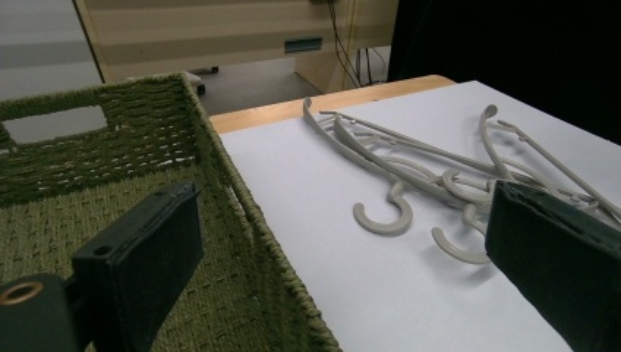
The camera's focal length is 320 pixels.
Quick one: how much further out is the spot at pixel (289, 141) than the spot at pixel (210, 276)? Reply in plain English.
About 7.5 inches further away.

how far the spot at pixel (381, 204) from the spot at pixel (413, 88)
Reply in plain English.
Around 15.6 inches.

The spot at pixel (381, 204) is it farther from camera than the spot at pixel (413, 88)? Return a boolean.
False

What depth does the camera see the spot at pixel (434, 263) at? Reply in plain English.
About 12.3 inches.

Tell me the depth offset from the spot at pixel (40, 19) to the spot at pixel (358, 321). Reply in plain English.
Something like -30.2 inches.

